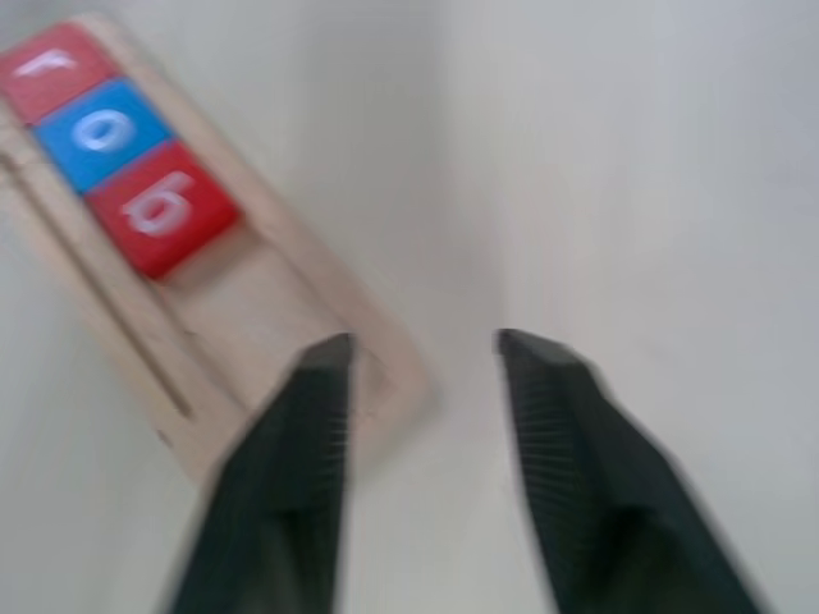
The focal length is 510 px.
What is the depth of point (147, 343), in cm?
12.9
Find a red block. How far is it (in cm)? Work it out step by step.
Pixel: (160, 207)
Edge pixels: (115, 241), (209, 174)
Span in the image = sqrt((209 - 115)**2 + (241 - 174)**2) = 115 px
Real span ~ 3.1 cm
Distance = focal length * real span / span in the image = 510 * 3.1 / 115 = 13.7 cm
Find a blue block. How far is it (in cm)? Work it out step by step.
Pixel: (109, 127)
Edge pixels: (54, 162), (147, 102)
Span in the image = sqrt((147 - 54)**2 + (162 - 102)**2) = 111 px
Real span ~ 3.1 cm
Distance = focal length * real span / span in the image = 510 * 3.1 / 111 = 14.2 cm
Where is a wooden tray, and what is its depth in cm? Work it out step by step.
Pixel: (206, 339)
Edge pixels: (106, 344), (273, 192)
Span in the image = sqrt((273 - 106)**2 + (344 - 192)**2) = 226 px
Real span ~ 6.0 cm
Distance = focal length * real span / span in the image = 510 * 6.0 / 226 = 13.5 cm
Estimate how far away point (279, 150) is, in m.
0.17
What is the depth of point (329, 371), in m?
0.08
